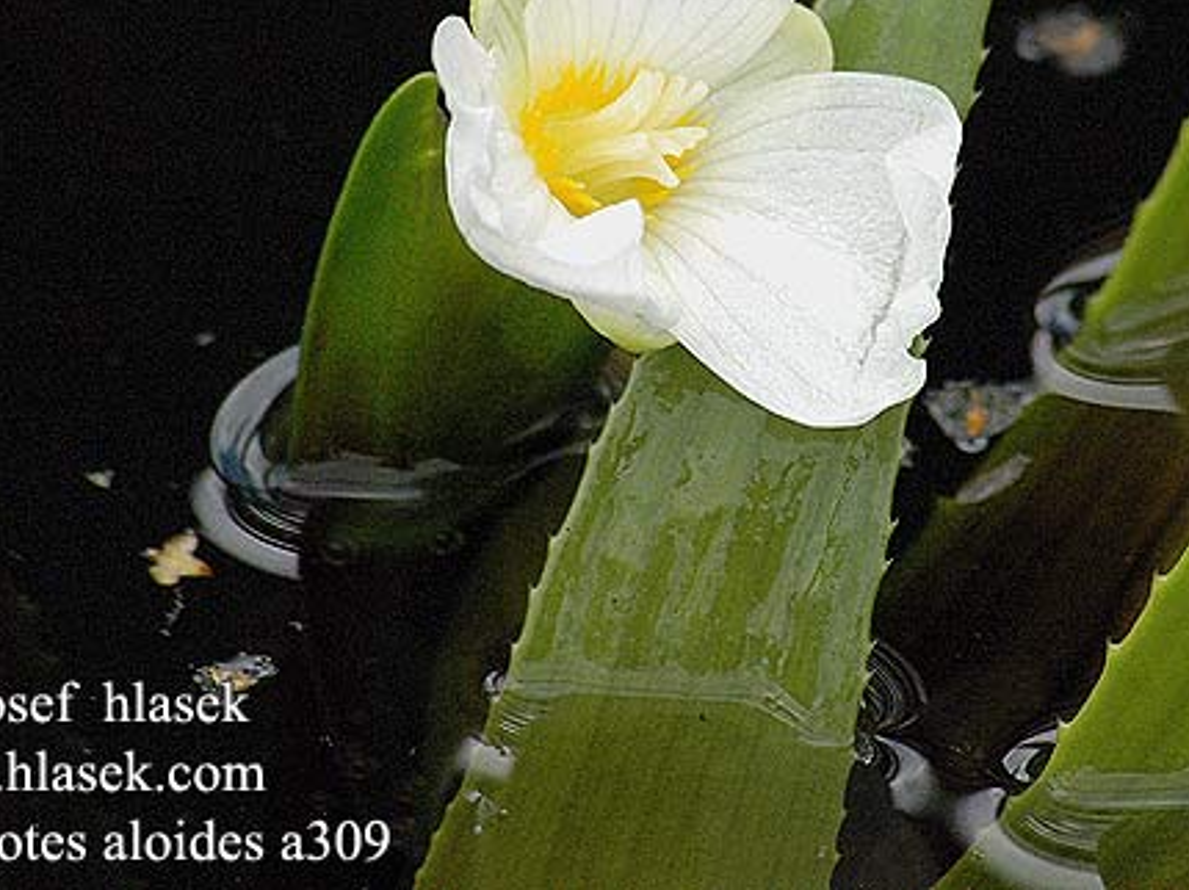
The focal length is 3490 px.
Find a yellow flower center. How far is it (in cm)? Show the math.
Location: (612, 134)
Endpoints: (526, 147), (703, 128)
Size in pixels = √((703 − 526)² + (147 − 128)²) = 178 px
True size ≈ 1.1 cm
Distance from the camera = focal length × true size ÷ size in pixels = 3490 × 1.1 ÷ 178 = 21.6 cm
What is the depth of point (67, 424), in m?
0.27
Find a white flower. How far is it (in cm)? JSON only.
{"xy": [700, 98], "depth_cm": 21.3}
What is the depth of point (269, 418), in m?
0.27
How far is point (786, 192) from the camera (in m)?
0.21
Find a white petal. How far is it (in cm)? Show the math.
Location: (811, 241)
Endpoints: (770, 407), (855, 76)
Size in pixels = √((855 − 770)² + (407 − 76)²) = 342 px
True size ≈ 2.0 cm
Distance from the camera = focal length × true size ÷ size in pixels = 3490 × 2.0 ÷ 342 = 20.4 cm
